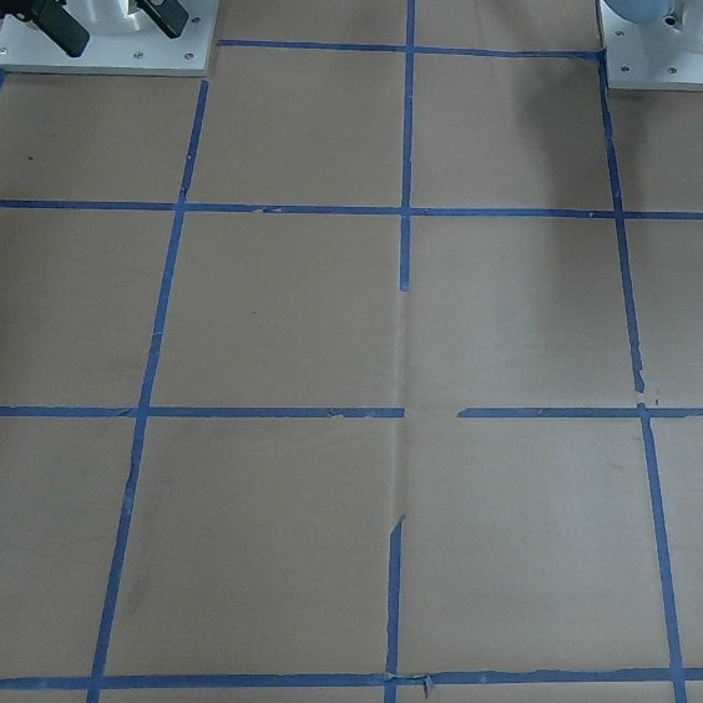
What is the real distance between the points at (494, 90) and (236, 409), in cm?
49.3
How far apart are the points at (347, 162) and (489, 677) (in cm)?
56.4
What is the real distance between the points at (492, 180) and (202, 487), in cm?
45.4
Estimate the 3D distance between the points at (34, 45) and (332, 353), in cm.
55.1
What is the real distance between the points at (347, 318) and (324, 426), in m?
0.12
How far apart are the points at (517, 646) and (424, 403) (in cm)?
23.9
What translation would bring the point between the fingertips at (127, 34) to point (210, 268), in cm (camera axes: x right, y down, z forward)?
-4.9, 15.1, 34.4
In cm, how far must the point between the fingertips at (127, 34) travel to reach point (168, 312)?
38.2
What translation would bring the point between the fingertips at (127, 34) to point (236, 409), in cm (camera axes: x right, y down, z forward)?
0.0, 28.9, 26.5
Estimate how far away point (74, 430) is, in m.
0.83
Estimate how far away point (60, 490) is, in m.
0.80
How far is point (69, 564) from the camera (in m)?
0.77
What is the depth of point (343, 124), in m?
1.03
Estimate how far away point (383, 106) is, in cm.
103.9
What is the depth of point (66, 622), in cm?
74.4
